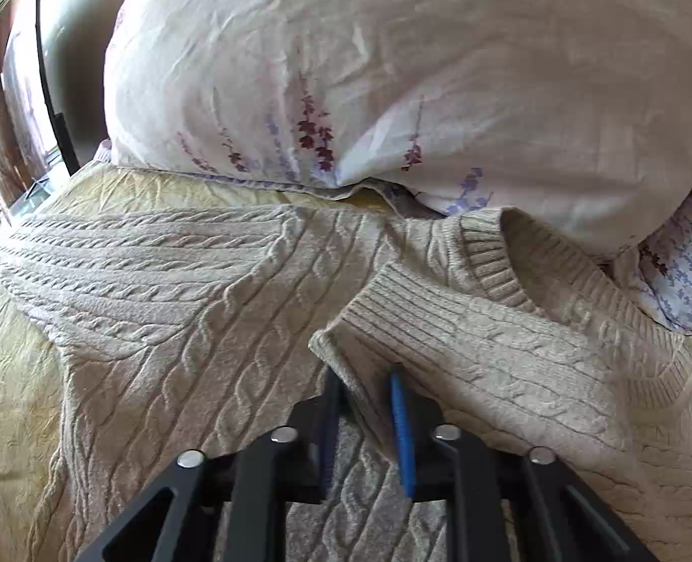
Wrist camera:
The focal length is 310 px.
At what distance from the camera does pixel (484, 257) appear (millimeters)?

The depth is 155 millimeters.

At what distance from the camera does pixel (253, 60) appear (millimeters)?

The depth is 123 millimeters.

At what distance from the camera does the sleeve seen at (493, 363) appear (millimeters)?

The depth is 113 millimeters.

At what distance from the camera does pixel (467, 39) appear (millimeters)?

The depth is 90 millimeters.

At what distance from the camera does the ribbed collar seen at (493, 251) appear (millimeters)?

The depth is 152 millimeters.

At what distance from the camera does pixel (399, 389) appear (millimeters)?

The depth is 98 millimeters.

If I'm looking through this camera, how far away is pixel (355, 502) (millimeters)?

Pixel (355, 502) sits about 92 millimeters away.

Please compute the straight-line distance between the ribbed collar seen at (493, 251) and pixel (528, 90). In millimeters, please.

Straight line: 86 millimeters.

